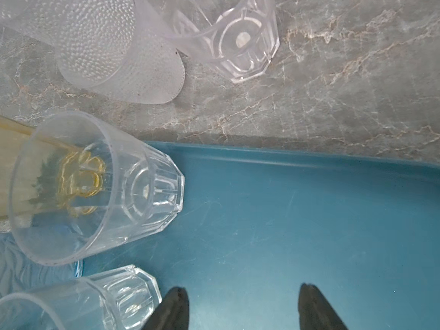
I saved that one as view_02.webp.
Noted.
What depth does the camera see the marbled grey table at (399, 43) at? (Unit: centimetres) 17.3
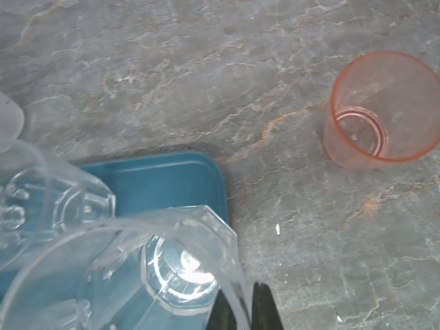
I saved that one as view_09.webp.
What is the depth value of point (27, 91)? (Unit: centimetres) 31.6
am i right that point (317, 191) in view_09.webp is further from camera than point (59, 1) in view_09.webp No
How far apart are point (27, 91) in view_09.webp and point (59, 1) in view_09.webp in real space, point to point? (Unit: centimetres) 11.5
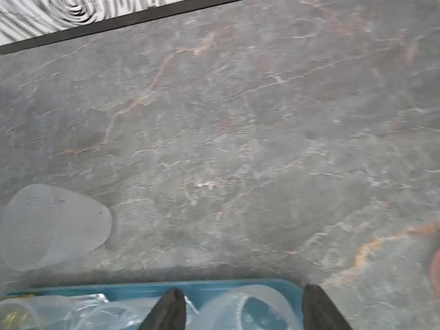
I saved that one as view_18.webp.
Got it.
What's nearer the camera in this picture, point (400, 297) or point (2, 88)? point (400, 297)
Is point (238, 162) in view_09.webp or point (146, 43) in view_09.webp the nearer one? point (238, 162) in view_09.webp
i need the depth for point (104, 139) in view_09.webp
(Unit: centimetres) 28.4
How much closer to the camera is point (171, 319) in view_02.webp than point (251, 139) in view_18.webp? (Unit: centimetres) 20.5
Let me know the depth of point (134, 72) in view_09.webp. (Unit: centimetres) 29.3
